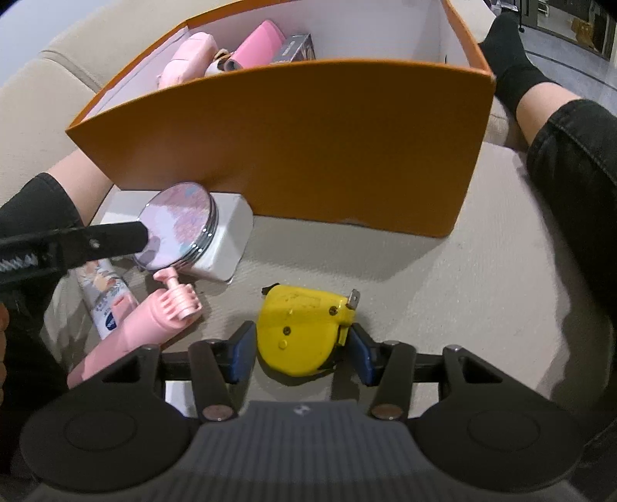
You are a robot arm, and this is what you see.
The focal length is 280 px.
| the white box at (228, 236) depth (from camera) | 190mm. |
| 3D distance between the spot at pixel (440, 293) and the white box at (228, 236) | 142mm. |
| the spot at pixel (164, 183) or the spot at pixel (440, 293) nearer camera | The spot at pixel (440, 293). |
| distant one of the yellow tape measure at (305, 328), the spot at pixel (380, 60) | The yellow tape measure at (305, 328). |
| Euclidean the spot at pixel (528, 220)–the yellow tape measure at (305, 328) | 182mm. |
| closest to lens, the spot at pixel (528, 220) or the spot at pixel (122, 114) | The spot at pixel (122, 114). |
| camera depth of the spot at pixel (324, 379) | 159mm. |
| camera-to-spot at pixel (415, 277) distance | 171mm. |
